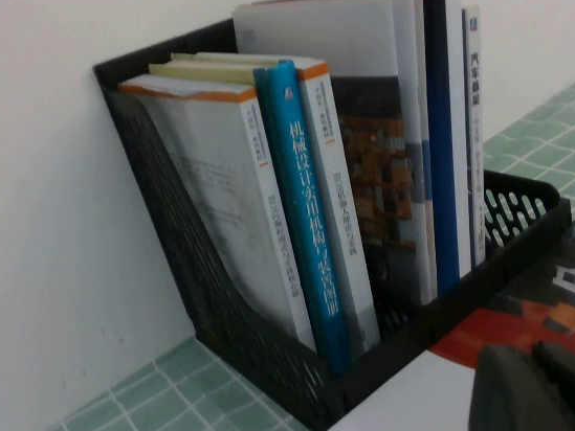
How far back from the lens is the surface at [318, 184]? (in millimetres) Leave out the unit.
431
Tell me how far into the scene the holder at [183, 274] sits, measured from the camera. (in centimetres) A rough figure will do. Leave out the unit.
60
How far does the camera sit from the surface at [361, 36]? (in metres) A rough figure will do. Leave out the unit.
0.43
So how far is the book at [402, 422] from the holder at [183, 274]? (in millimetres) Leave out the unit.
270
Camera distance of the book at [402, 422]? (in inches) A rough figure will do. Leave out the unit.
16
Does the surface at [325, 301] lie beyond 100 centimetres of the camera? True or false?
False.
